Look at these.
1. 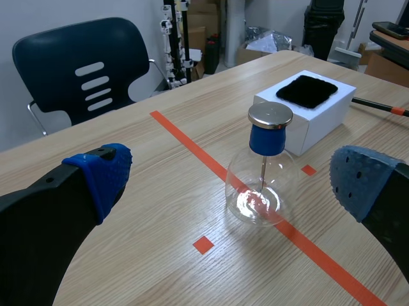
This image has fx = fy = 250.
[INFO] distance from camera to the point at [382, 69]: 86.8 centimetres
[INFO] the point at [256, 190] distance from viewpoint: 29.7 centimetres
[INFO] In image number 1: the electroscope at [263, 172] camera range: 28.2 centimetres
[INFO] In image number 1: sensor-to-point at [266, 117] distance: 25.7 centimetres
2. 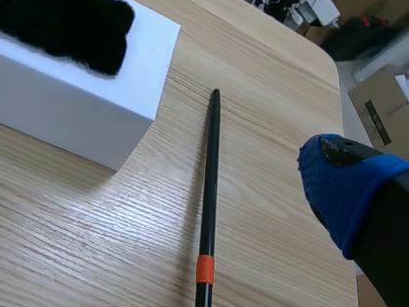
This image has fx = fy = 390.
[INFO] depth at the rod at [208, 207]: 31.9 centimetres
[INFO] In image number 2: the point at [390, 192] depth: 8.7 centimetres
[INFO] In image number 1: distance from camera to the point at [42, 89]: 80.5 centimetres
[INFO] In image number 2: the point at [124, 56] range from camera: 26.6 centimetres
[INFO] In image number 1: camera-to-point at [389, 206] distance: 8.1 centimetres
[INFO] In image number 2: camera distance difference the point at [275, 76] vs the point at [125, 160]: 20.1 centimetres
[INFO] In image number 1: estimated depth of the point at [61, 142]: 48.5 centimetres
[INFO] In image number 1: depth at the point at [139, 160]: 44.1 centimetres
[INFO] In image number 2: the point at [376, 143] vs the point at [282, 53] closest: The point at [282, 53]
